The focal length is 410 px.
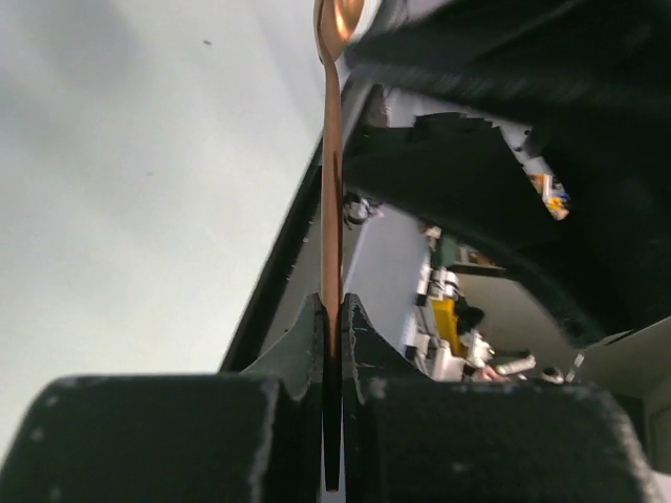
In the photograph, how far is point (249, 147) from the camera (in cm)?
31.4

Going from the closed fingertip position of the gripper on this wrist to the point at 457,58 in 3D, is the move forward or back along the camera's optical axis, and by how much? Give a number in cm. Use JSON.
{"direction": "back", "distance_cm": 4.2}

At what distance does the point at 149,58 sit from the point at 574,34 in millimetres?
210

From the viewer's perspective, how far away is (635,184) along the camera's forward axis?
13.0cm

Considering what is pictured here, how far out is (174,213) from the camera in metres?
0.252

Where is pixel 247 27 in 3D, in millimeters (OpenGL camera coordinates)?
(-66, 166, -300)

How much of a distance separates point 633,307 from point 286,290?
0.286 m

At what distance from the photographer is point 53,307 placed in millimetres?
188

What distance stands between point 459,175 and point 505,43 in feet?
0.198

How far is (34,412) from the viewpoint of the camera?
0.104 ft

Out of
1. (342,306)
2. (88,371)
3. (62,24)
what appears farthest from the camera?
(88,371)

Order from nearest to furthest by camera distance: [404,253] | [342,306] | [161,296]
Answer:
[342,306]
[161,296]
[404,253]

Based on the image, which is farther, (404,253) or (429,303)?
(429,303)

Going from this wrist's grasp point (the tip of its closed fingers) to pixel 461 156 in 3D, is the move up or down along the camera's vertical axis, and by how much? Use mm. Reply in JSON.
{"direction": "up", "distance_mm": 56}

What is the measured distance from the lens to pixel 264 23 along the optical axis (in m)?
0.319

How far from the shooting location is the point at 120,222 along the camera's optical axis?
0.217 metres

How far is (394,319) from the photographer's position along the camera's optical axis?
0.767 m

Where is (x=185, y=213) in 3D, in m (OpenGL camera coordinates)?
(-0.097, 0.024, -0.259)

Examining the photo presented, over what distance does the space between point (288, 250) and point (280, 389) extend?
355mm

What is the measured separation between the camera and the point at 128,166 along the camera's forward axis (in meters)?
0.218

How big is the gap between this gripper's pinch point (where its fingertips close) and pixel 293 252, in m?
0.250

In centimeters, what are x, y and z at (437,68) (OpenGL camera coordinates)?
(2.7, 4.9, -10.8)

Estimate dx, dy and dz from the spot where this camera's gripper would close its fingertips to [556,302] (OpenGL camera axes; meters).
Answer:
(0.085, -0.002, -0.003)

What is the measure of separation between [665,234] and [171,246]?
24.1 cm

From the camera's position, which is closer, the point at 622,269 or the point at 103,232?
the point at 622,269

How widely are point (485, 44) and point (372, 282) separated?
52.0 cm

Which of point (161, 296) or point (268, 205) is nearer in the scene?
point (161, 296)
